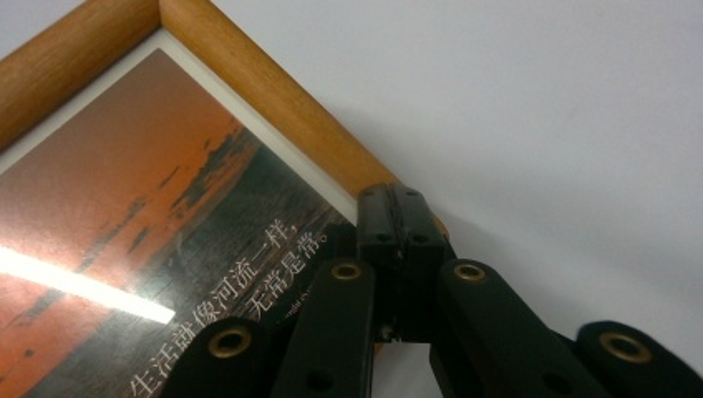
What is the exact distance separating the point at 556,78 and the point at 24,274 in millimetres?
190

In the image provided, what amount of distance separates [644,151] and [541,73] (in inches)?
2.04

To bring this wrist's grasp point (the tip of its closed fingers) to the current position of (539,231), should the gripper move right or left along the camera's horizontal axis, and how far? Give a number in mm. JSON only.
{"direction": "right", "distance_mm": 58}

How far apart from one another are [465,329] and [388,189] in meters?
0.04

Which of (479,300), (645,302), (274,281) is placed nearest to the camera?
(479,300)

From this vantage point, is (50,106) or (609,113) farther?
(609,113)

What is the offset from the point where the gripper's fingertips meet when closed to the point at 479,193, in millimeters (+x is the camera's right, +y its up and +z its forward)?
(40, 11, 25)

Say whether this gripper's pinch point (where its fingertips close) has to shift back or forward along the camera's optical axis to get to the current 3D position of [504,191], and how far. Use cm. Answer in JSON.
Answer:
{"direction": "forward", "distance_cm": 2.3}

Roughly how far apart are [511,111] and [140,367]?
0.505 ft

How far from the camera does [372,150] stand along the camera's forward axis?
15.6 centimetres

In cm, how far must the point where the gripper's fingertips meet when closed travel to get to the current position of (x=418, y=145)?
5.5

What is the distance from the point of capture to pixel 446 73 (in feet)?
0.55

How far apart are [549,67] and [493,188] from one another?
68mm

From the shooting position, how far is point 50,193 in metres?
0.08

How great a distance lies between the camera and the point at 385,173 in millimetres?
102

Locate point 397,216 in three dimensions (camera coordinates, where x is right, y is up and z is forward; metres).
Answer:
(0.011, -0.004, 0.086)

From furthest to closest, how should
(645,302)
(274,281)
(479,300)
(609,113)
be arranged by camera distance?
(609,113) → (645,302) → (274,281) → (479,300)

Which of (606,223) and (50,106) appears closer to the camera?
(50,106)

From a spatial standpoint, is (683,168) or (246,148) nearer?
(246,148)

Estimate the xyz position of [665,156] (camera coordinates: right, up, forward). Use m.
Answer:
(0.114, 0.016, 0.129)

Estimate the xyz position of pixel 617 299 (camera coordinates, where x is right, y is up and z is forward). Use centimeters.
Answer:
(8.4, -3.1, 11.1)

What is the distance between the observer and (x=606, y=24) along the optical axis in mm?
165

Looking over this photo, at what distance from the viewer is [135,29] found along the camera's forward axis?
8.8 centimetres

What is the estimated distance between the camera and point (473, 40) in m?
0.18

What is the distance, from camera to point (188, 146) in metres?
0.09

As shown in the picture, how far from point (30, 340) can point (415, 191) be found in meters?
0.09

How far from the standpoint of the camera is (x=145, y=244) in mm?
81
